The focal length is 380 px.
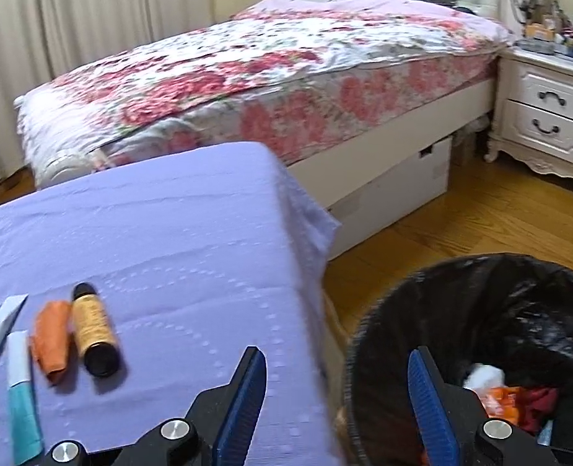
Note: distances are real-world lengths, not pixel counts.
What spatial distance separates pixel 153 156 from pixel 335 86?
0.449 meters

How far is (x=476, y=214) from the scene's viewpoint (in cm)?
129.2

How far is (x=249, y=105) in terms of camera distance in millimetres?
712

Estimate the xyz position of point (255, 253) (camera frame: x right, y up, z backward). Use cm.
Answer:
(-2.0, -1.3, -25.0)

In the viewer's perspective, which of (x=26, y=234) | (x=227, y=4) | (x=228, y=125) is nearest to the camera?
(x=26, y=234)

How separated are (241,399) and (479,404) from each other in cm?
6.1

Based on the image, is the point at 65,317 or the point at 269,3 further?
the point at 269,3

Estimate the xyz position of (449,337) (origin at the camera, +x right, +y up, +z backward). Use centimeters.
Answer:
(15.1, -9.7, -32.4)

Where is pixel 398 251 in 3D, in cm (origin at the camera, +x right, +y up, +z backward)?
(35.7, -5.8, -118.5)

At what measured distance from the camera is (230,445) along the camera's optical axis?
7.6 cm

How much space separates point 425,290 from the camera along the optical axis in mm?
315

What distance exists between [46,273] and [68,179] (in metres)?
0.264

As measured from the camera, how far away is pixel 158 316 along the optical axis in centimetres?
21.7

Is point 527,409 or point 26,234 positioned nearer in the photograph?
point 527,409

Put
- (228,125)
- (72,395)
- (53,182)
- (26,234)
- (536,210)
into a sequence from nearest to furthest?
1. (72,395)
2. (26,234)
3. (53,182)
4. (228,125)
5. (536,210)

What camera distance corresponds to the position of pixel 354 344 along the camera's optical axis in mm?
267

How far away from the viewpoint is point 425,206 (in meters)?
1.368

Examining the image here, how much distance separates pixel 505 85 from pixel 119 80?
4.801 feet

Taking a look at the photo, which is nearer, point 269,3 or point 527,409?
point 527,409

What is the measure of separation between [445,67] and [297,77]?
2.045ft

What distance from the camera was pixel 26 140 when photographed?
77.1 cm

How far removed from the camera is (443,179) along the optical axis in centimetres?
138.2

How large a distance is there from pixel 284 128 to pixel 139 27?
2.483m
